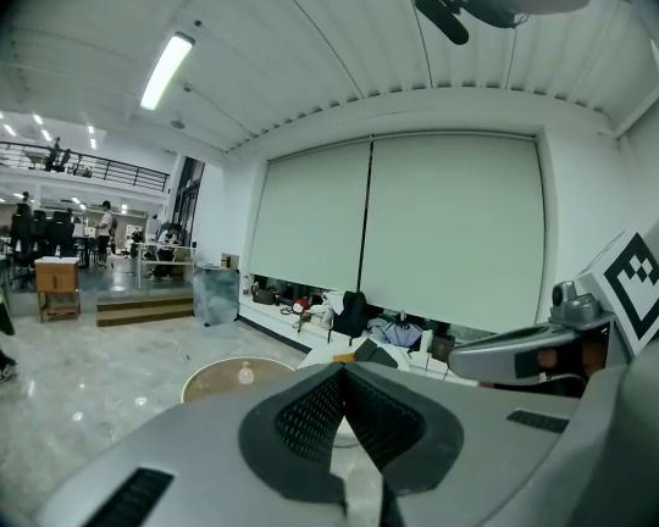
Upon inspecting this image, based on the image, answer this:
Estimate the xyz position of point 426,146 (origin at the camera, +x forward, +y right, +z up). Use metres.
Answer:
(1.556, 0.961, 1.193)

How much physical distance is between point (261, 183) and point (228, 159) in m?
1.128

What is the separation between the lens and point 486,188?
49.90 inches

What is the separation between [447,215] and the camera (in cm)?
146.4

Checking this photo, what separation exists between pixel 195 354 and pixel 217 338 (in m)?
0.415

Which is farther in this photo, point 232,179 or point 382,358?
point 232,179

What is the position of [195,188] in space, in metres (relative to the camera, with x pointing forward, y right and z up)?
(4.593, -3.914, 2.225)

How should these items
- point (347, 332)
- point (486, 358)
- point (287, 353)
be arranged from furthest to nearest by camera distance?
point (287, 353) > point (347, 332) > point (486, 358)

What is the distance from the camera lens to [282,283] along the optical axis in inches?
116.73

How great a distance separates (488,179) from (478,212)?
13.33 inches

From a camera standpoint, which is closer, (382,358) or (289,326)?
(382,358)

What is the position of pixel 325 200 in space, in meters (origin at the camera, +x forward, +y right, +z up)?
(2.155, -0.054, 0.756)

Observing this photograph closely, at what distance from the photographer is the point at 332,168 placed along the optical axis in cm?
212.5

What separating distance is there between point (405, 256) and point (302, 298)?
1303 mm

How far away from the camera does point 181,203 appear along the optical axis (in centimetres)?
522.6

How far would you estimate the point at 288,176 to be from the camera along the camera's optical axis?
2494mm

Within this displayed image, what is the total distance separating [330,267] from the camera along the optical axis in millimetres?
2094

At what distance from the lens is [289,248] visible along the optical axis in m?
2.378

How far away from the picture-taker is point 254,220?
2.701 m

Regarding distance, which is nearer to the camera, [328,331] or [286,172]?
[328,331]

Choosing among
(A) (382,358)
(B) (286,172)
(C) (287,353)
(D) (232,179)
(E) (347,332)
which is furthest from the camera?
(D) (232,179)

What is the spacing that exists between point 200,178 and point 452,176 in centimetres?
592.2

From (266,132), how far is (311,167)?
1.006 m
